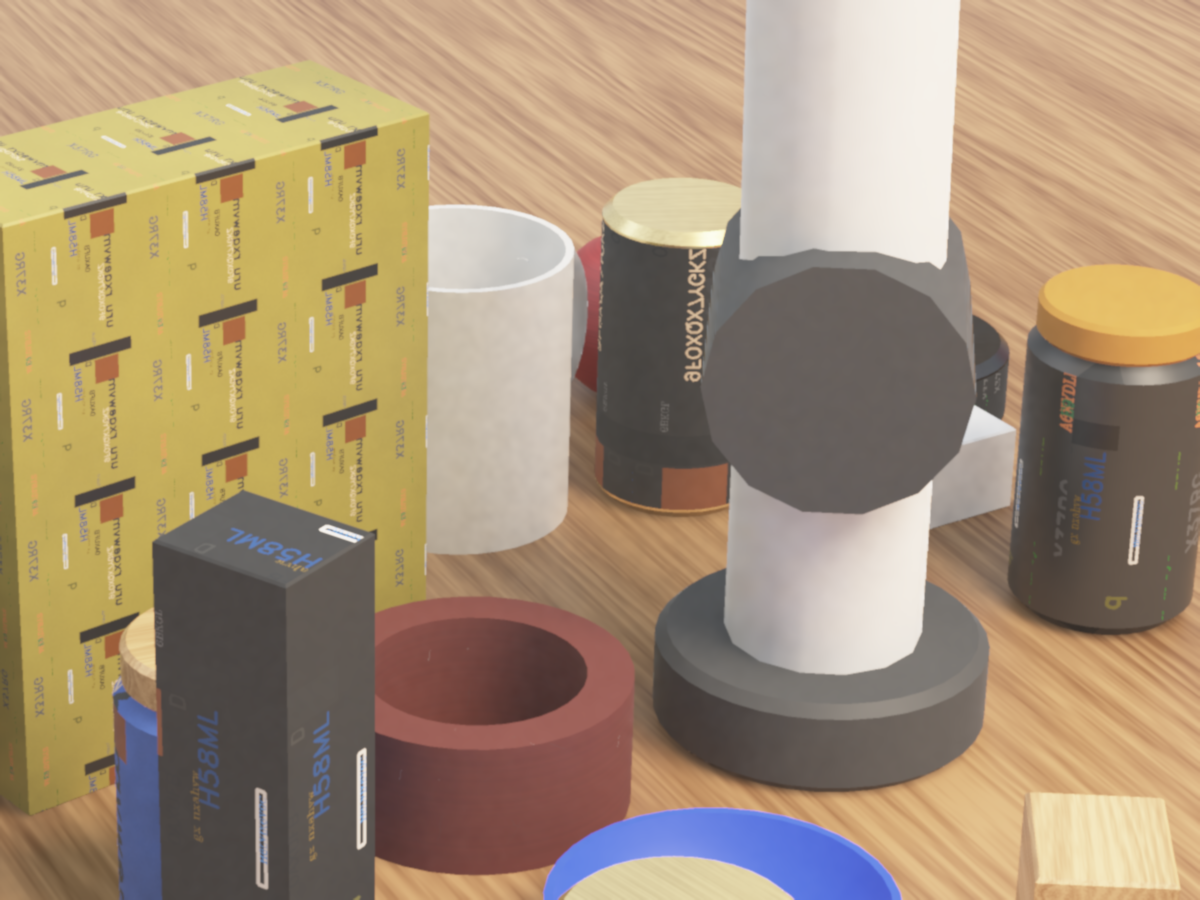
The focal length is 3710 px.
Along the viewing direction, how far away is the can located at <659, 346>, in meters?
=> approximately 1.44 m
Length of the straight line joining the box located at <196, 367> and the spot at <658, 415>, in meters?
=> approximately 0.27 m
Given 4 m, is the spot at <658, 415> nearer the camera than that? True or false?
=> true
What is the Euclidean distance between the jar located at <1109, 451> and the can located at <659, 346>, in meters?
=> approximately 0.19 m
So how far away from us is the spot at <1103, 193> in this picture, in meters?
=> approximately 1.81 m
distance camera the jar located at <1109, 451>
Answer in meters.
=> approximately 1.36 m
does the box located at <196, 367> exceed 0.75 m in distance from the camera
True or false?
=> true
